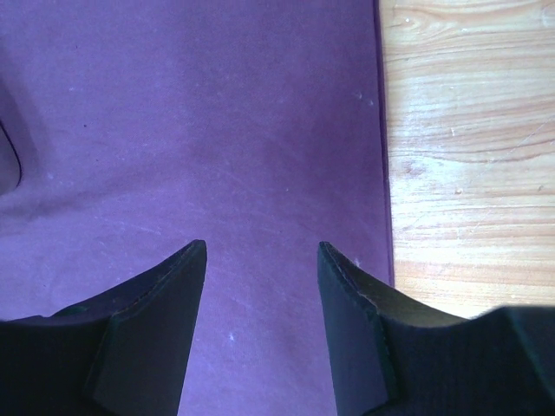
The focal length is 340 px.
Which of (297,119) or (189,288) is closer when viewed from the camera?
(189,288)

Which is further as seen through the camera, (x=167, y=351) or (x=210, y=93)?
(x=210, y=93)

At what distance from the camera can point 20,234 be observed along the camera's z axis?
0.260 meters

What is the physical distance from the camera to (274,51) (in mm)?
166

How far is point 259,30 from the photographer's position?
16.4 centimetres

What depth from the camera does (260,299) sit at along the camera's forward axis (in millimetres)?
226

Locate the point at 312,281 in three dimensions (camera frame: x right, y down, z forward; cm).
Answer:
(2.3, 4.7, 21.1)

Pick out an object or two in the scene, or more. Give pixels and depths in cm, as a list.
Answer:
- cloth (217, 130): 18.9 cm

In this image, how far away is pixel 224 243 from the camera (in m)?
0.216

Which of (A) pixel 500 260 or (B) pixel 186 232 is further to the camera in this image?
(B) pixel 186 232

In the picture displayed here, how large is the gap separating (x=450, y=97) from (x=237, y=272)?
157 millimetres

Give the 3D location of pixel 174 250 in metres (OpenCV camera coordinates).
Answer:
(-0.068, 0.030, 0.228)

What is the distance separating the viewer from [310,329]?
226mm

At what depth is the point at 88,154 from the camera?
0.216 meters

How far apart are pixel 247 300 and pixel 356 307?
158mm

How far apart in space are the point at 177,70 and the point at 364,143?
10.7cm

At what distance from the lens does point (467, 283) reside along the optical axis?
0.188m

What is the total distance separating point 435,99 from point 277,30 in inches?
3.23
